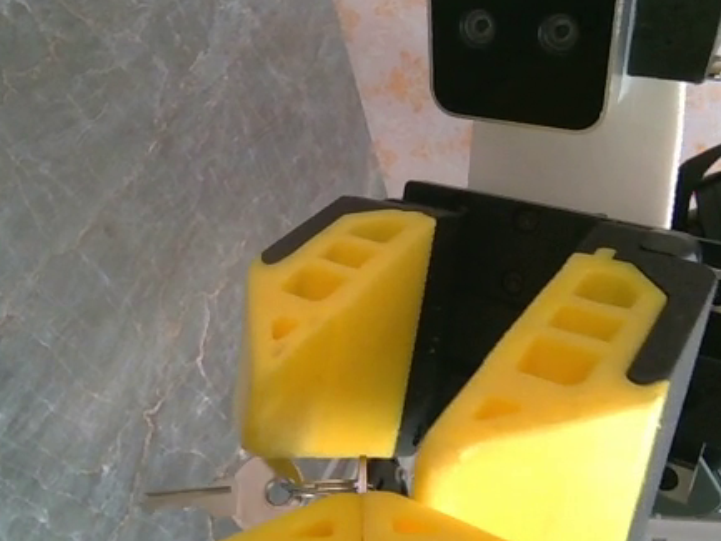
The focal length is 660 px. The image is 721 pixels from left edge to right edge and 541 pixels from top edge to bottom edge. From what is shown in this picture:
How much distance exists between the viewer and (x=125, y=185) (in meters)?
0.318

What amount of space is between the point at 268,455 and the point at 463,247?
7.7 centimetres

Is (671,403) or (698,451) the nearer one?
(671,403)

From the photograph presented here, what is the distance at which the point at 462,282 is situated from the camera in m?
0.163

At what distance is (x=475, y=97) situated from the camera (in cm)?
15.2

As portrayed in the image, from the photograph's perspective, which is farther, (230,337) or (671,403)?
(230,337)

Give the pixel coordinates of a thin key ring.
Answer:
(335, 485)

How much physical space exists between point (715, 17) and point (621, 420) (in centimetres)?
8.5

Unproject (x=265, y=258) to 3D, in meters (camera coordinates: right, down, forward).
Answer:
(-0.019, -0.002, 0.132)

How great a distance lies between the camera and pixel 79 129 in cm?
29.5

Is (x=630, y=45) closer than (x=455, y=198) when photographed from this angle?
Yes

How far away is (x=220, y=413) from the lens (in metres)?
0.366

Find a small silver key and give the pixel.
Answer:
(198, 495)

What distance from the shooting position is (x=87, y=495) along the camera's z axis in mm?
276

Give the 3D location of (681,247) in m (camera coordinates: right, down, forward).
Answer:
(0.065, -0.005, 0.132)

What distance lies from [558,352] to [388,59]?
0.564 m

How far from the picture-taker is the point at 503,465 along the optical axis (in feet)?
0.280

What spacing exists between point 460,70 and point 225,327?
26.3 centimetres

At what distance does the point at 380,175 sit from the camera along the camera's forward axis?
63.2cm
